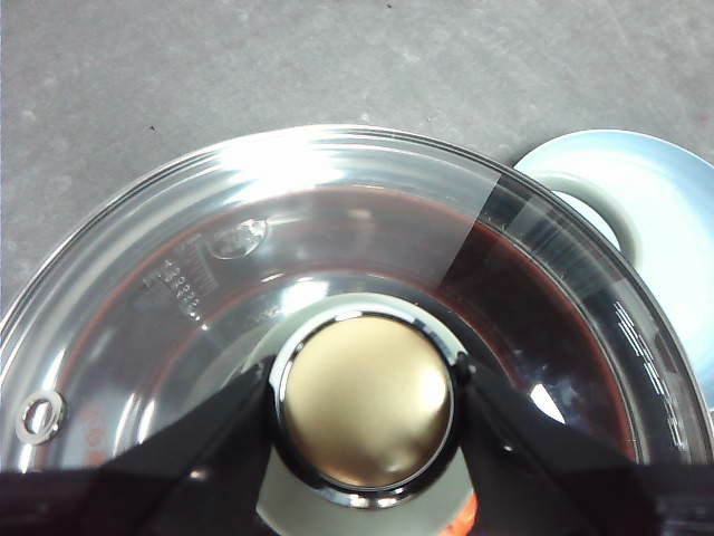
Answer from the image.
**Question:** Can you estimate how wide the round knob located at (368,402) actually is?
**Answer:** About 3.6 centimetres across.

**Question:** What's the depth of the round knob located at (368,402) in this frame?
**Answer:** About 10.6 centimetres.

